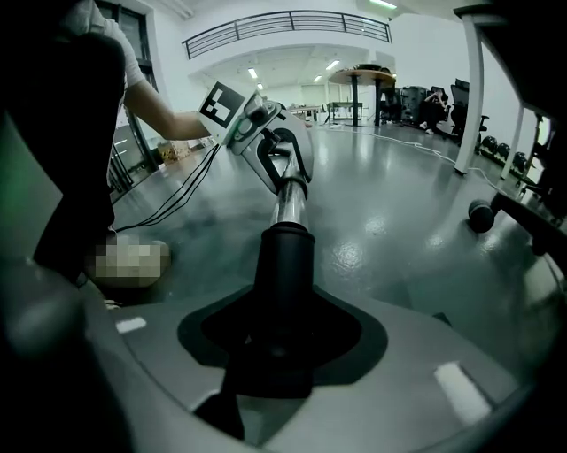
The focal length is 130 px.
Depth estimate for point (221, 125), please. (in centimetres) Around 17.5cm.
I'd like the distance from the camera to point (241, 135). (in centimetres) Around 20.3cm.
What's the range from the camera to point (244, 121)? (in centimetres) Around 18.7cm.
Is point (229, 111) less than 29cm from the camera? Yes.
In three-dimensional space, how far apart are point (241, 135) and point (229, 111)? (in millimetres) Around 46mm.
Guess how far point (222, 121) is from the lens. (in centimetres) Around 17.2cm.
